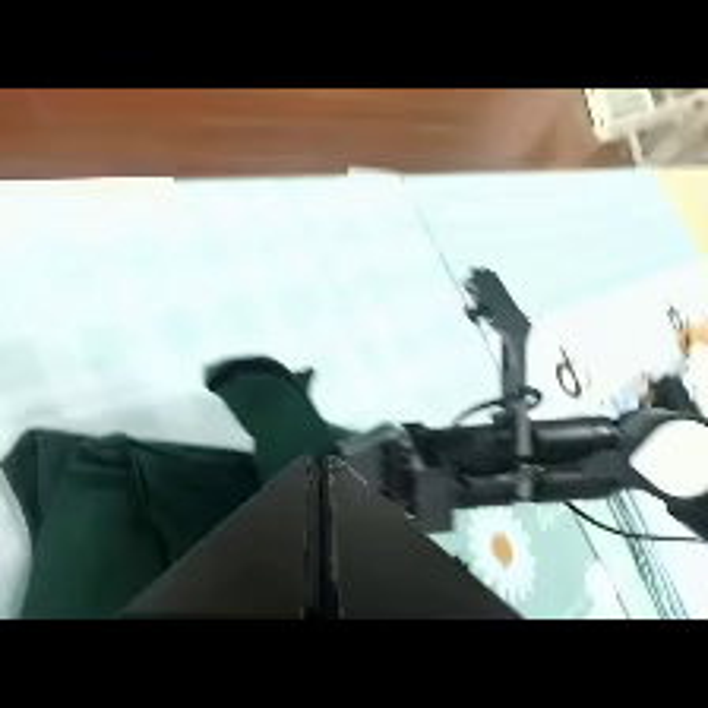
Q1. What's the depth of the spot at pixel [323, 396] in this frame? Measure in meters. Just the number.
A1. 0.764

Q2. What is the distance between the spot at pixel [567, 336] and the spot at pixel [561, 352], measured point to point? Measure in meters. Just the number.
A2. 0.049

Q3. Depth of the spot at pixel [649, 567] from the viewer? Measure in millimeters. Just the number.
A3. 1038

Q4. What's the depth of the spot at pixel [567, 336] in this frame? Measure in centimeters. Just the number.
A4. 117.2

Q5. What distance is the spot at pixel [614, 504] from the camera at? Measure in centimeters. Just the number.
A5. 104.8

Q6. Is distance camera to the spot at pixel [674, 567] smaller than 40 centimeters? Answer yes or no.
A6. No

